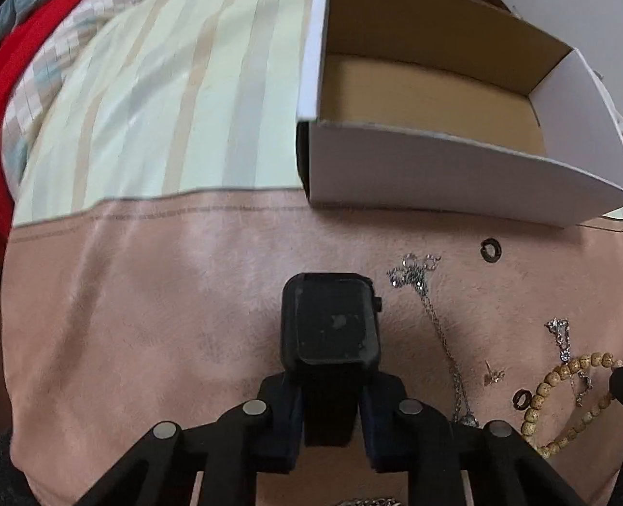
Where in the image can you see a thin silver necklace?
(438, 327)

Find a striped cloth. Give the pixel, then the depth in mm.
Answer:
(173, 90), 164 mm

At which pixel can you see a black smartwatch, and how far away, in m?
(329, 319), 0.093 m

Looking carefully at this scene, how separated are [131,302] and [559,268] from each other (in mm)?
259

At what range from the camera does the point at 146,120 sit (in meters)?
0.159

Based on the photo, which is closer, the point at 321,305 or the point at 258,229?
the point at 321,305

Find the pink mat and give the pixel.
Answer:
[159,307]

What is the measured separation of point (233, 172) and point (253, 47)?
10.5 cm

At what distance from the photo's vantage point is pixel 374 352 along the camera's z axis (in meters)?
0.086

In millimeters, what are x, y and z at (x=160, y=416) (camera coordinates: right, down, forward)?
(-83, 85, 126)

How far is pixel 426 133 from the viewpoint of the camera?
8.9cm

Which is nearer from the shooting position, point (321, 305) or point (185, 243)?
point (321, 305)

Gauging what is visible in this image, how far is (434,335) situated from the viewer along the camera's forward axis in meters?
0.136

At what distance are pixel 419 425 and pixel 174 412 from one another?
0.124m

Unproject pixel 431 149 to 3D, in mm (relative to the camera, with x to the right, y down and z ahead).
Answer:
(43, -38, 97)

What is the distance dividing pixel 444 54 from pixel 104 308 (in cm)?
26.8

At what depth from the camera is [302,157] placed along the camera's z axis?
0.366 ft

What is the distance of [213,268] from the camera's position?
0.142 metres

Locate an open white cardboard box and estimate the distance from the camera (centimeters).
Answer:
[447,172], 11.0 centimeters

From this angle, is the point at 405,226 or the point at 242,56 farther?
the point at 242,56

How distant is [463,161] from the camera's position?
0.101m

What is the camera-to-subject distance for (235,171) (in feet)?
0.499
